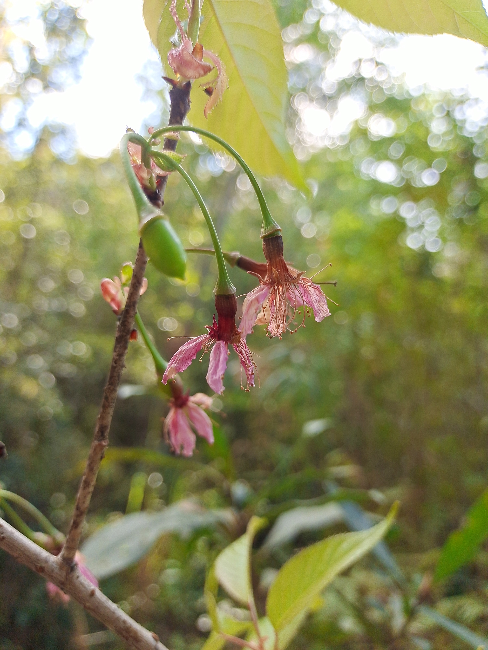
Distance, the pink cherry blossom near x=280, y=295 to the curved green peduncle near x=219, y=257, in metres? 0.024 m
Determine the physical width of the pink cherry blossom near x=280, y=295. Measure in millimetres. 17 mm
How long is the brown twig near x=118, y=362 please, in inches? 3.6 in
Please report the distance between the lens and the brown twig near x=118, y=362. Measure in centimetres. 9.2 cm
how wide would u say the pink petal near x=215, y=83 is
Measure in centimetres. 0.4 cm
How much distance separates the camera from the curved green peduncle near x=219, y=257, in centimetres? 8.8 cm
